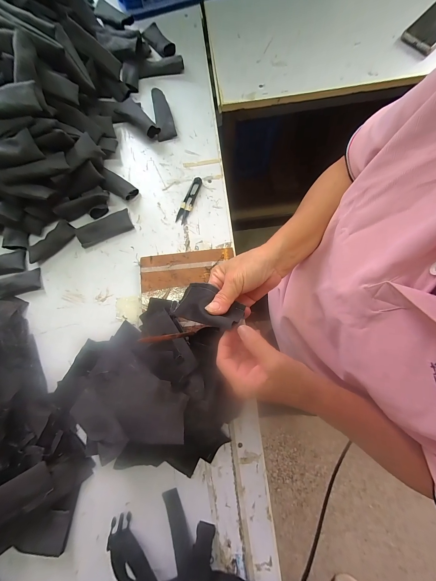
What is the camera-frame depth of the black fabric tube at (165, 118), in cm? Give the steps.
Opposite edges: (157, 88), (165, 141)
Physical span across the view: about 11.4 cm
Apparent span = sqrt((165 - 157)^2 + (141 - 88)^2) = 54 px
Focal length: about 230 px
Distance from the camera = focal length * physical span / apparent span = 230 * 11.4 / 54 = 48.6 cm
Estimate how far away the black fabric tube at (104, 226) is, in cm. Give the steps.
Opposite edges: (77, 239), (130, 218)
Physical span across the view: about 11.1 cm
Apparent span = sqrt((130 - 77)^2 + (239 - 218)^2) = 57 px
Distance from the camera = focal length * physical span / apparent span = 230 * 11.1 / 57 = 44.8 cm
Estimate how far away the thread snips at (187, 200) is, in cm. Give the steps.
Opposite edges: (200, 178), (181, 223)
Physical span across the view: about 10.0 cm
Apparent span = sqrt((200 - 181)^2 + (223 - 178)^2) = 49 px
Distance from the camera = focal length * physical span / apparent span = 230 * 10.0 / 49 = 46.9 cm
